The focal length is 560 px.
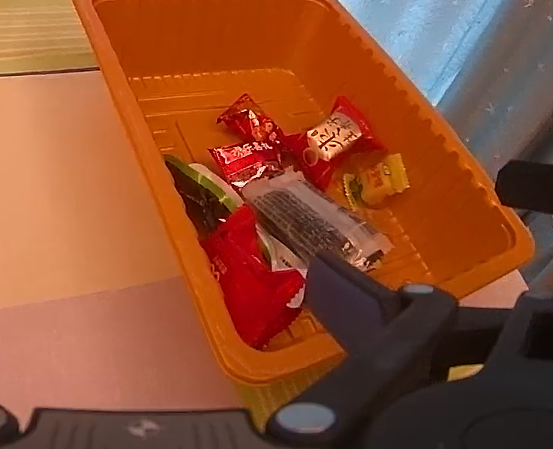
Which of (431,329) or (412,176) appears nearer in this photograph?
(431,329)

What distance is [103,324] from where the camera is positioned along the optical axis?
0.269 m

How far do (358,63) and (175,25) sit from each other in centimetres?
13.7

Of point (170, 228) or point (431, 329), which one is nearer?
point (431, 329)

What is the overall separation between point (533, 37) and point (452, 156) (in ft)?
3.049

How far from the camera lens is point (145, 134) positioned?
26.6 centimetres

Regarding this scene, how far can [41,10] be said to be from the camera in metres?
0.388

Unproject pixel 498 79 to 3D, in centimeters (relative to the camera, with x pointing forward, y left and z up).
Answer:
(118.4, -51.9, 30.1)

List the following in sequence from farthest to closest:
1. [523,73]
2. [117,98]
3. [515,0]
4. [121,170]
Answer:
1. [523,73]
2. [515,0]
3. [121,170]
4. [117,98]

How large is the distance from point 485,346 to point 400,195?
0.967ft

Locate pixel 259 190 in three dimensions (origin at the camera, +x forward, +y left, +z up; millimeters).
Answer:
(334, 10, 20)

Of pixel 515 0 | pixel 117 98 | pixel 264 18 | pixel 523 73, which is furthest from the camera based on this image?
pixel 523 73

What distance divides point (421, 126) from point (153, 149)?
192 millimetres

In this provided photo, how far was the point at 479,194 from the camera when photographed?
1.114ft

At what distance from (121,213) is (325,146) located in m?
0.137

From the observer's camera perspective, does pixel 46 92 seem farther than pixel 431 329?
Yes

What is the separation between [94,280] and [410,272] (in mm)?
198

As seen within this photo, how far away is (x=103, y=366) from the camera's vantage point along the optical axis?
25.6cm

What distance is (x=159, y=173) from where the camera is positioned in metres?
0.254

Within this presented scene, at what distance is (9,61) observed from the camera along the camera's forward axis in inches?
13.58

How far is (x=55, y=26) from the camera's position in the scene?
0.383 meters

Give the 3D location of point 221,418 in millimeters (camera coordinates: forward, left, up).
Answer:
(65, 6, -24)

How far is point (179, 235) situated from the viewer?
238 millimetres
